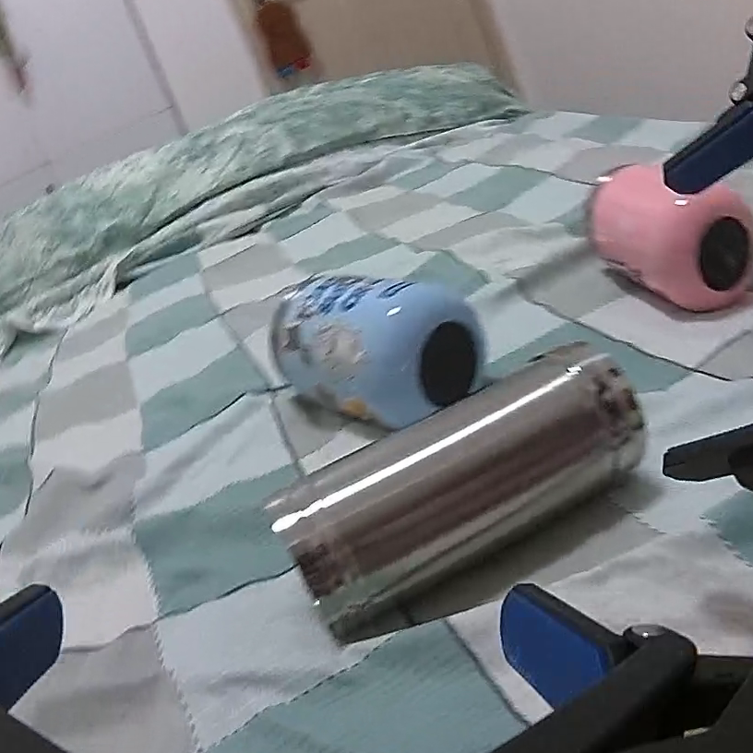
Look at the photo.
Before I pick it up, is the blue cup at x=379, y=351 wider than 3.3 cm? (yes/no)
yes
Need the closer of the pink cup at x=675, y=235 and the steel cup at x=458, y=489 to the camera.
steel cup
The checked quilt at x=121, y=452 — depth (centimeters)? Digits only.
48.4
